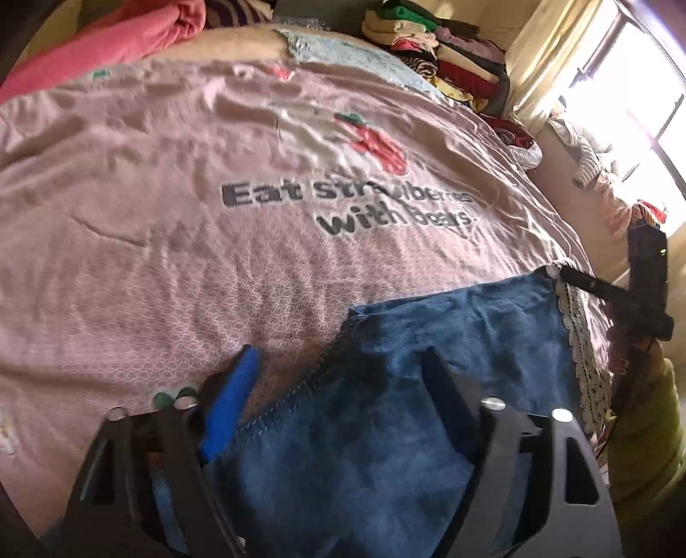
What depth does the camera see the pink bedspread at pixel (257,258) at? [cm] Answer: 14.0 cm
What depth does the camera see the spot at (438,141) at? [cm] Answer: 30.1 cm
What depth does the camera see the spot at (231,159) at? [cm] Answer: 16.9 cm
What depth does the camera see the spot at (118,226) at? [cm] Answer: 11.5 cm
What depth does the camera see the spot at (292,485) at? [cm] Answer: 8.0 cm
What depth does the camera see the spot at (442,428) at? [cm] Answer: 11.5 cm
